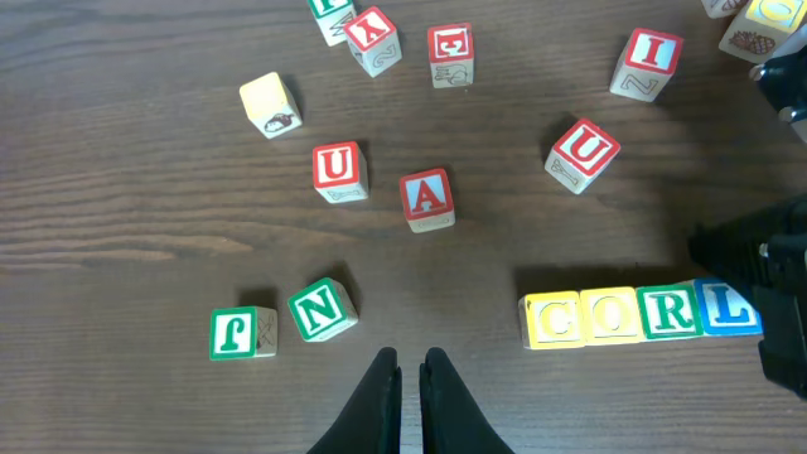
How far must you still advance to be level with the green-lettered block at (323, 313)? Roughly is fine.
Estimated 13 cm.

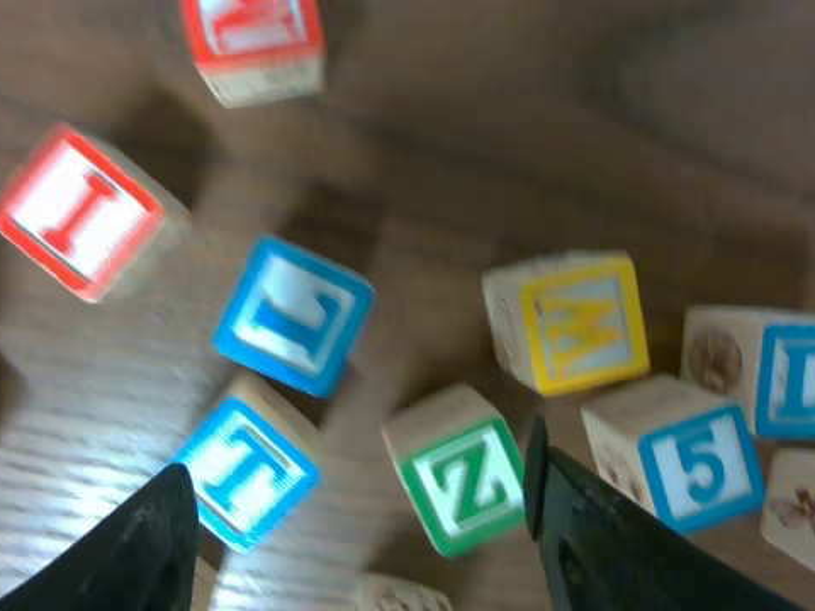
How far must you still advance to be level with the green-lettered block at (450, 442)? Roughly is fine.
Estimated 4 cm.

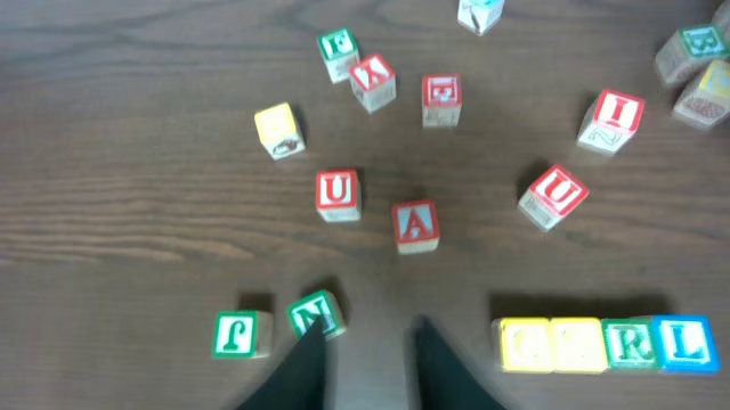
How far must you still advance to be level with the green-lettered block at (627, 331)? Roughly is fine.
Estimated 10 cm.

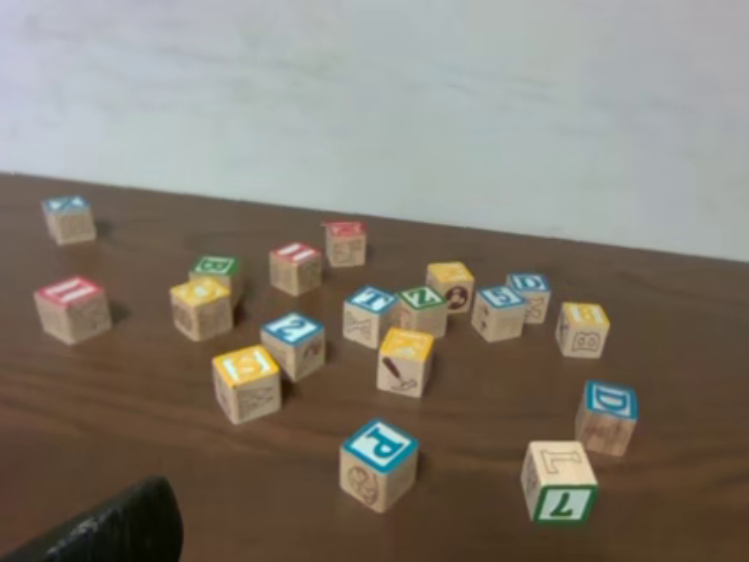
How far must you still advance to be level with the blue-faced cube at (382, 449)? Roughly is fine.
Estimated 17 cm.

